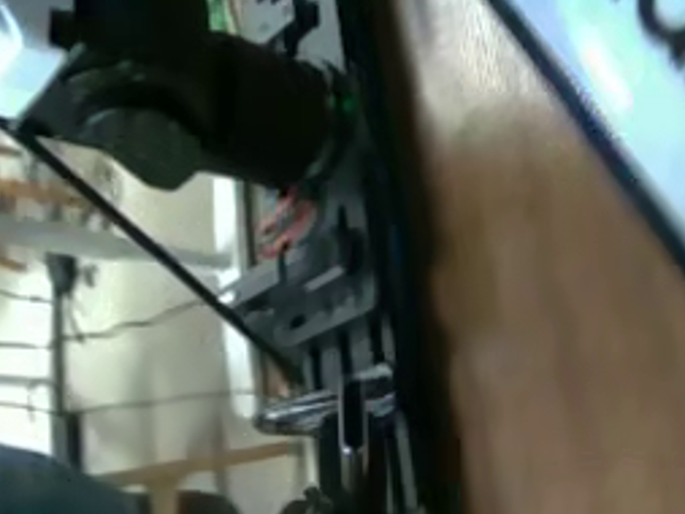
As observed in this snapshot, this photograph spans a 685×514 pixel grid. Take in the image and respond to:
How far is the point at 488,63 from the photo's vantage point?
38.1cm

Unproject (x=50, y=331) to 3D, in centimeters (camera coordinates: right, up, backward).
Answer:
(-77.5, -19.6, -236.7)

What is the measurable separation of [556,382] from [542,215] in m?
0.066

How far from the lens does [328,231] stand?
0.392m

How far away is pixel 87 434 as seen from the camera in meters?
2.139

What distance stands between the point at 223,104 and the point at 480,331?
0.465 ft

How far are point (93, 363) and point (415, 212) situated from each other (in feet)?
6.219

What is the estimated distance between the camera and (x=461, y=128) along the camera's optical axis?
0.388 metres

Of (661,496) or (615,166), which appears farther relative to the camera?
(615,166)

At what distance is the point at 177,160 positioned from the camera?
35.7 centimetres

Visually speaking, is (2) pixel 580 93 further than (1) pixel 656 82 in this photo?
Yes

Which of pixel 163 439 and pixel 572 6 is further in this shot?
pixel 163 439

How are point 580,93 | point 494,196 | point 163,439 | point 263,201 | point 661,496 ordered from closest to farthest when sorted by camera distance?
point 661,496 < point 580,93 < point 494,196 < point 263,201 < point 163,439

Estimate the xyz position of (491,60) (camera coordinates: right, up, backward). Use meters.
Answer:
(0.066, 0.086, -0.382)

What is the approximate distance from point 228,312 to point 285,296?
3.6 centimetres

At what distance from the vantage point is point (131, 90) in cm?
32.0

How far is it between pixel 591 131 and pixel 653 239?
5.2 centimetres

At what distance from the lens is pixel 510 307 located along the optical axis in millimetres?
355

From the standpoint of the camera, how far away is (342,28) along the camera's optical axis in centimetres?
41.9

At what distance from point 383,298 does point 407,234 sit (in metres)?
0.039

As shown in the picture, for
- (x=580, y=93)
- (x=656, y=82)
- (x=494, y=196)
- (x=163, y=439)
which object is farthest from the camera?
(x=163, y=439)

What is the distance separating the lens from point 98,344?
7.072 ft

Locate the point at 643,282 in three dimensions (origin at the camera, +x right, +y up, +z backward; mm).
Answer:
(108, -9, -312)
